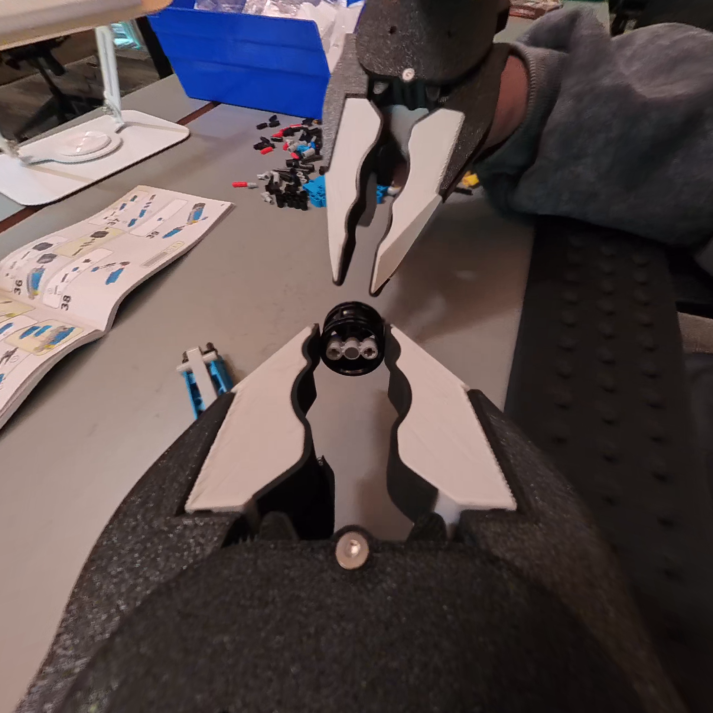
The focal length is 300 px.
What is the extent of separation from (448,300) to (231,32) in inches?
18.36

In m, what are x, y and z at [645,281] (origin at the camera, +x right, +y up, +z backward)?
(0.218, 0.057, -0.225)

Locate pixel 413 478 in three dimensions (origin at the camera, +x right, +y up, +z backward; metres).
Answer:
(0.013, -0.028, -0.069)

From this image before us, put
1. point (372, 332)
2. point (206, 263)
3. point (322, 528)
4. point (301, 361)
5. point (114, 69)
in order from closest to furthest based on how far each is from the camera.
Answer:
1. point (301, 361)
2. point (372, 332)
3. point (322, 528)
4. point (206, 263)
5. point (114, 69)

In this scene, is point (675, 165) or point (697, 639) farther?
point (675, 165)

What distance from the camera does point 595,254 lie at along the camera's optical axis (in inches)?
9.56

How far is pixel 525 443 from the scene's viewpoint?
0.076 metres

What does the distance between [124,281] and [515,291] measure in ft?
1.058

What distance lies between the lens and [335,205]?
0.176 metres

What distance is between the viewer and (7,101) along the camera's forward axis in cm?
212.5

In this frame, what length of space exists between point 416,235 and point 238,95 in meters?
0.487

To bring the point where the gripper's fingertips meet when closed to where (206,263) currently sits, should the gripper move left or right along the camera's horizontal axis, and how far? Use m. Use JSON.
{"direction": "left", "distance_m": 0.138}

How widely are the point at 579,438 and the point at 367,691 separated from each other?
6.83 inches

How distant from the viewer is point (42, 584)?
0.148 meters

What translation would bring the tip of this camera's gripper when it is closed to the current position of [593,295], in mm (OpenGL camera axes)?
(174, 31, -66)

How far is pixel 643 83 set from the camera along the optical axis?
0.195 metres

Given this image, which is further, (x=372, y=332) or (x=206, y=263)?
(x=206, y=263)

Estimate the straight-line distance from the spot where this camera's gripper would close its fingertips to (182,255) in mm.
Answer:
224

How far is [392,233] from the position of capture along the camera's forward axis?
16.9 centimetres

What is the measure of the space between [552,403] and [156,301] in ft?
0.990

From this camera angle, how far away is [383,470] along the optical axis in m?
0.175

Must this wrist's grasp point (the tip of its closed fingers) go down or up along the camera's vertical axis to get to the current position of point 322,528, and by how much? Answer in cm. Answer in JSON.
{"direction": "down", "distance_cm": 10.6}

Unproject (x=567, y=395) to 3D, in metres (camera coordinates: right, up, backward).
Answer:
(0.125, -0.023, -0.177)

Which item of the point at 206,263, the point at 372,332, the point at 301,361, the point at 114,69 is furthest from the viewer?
the point at 114,69

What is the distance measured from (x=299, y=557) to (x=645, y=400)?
0.216 metres

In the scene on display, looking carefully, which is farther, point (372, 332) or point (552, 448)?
point (552, 448)

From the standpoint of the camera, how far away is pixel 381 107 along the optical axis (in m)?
0.180
